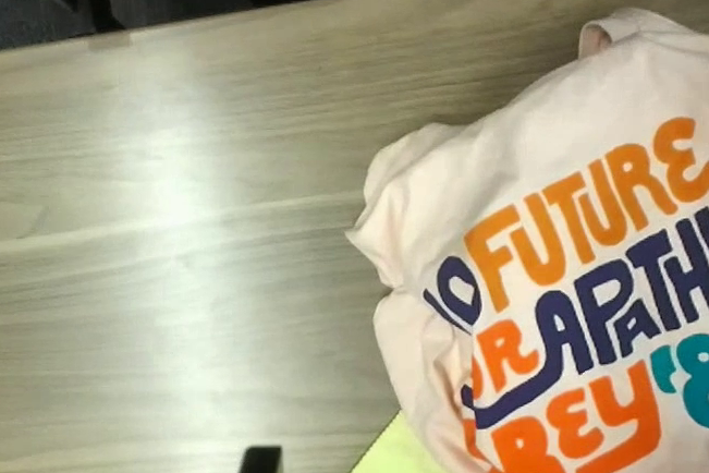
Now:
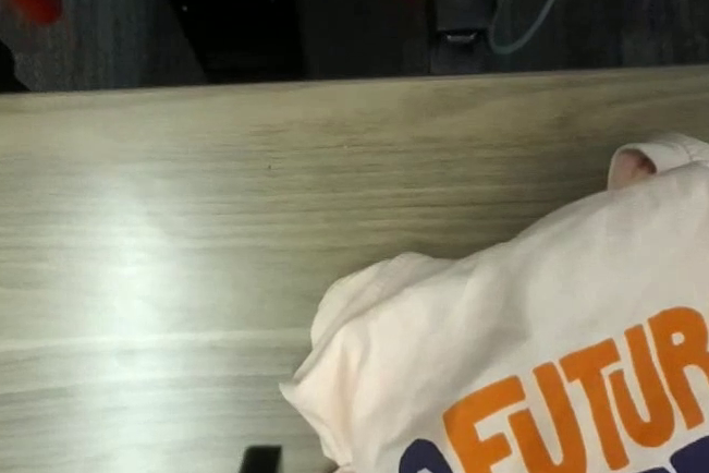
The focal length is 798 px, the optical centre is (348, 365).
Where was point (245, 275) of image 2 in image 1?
[310, 153]
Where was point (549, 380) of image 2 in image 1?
[536, 205]
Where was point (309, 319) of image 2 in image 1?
[361, 182]
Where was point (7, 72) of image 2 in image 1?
[108, 14]
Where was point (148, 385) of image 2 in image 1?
[248, 244]
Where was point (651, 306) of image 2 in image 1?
[607, 145]
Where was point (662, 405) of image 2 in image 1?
[618, 216]
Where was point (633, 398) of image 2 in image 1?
[596, 212]
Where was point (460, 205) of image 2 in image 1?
[468, 81]
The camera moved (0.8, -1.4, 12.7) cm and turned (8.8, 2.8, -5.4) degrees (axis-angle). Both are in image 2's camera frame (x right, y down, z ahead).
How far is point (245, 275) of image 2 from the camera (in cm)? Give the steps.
Same point in image 1: (310, 153)
Lens distortion: small
Without the rotation = (310, 153) rotated by (-8.8, -2.8, 5.4) degrees = (286, 275)
Disparity in x = 286 - 245 = 41 px
Pixels from centre = 286 - 348 = -62 px
Depth = (focal length * move right - pixels from centre * move ahead) / disparity = (798 * 0.8 - (-62) * 12.7) / 41 = (638.4 - (-787.4)) / 41 = 1425.8 / 41 = 34.8 cm
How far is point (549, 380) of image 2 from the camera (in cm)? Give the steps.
Same point in image 1: (536, 205)
Lens distortion: small
Without the rotation = (536, 205) rotated by (-8.8, -2.8, 5.4) degrees = (501, 346)
Disparity in x = 501 - 549 = -48 px
Pixels from centre = 501 - 348 = 153 px
Depth = (focal length * move right - pixels from centre * move ahead) / disparity = (798 * 0.8 - 153 * 12.7) / (-48) = (638.4 - 1943.1) / (-48) = -1304.7 / (-48) = 27.2 cm
